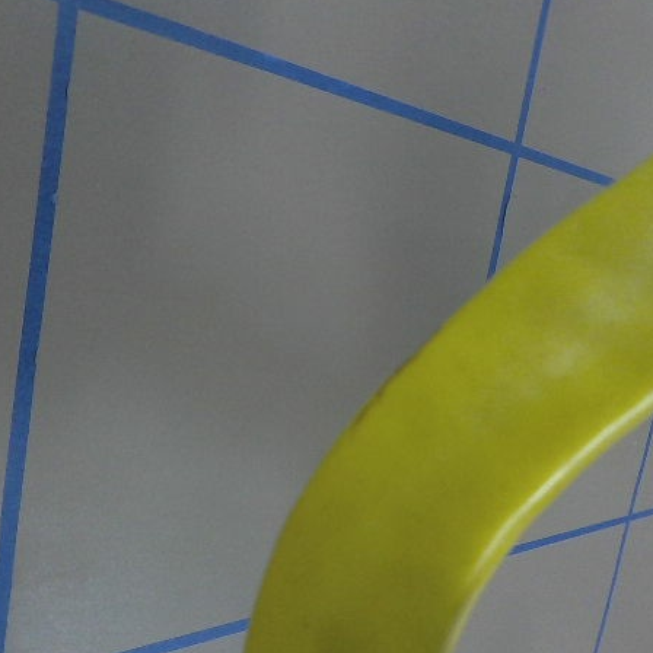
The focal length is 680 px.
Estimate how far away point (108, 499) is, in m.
0.424
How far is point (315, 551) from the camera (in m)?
0.104
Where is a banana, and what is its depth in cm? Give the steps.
Location: (608, 318)
Edge pixels: (437, 332), (583, 469)
Apparent span = √((583 − 437)² + (469 − 332)²) = 200 px
Real span ≈ 2.9 cm
Distance from the camera = focal length × real span ÷ apparent span = 680 × 2.9 ÷ 200 = 9.9 cm
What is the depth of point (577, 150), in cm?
64.2
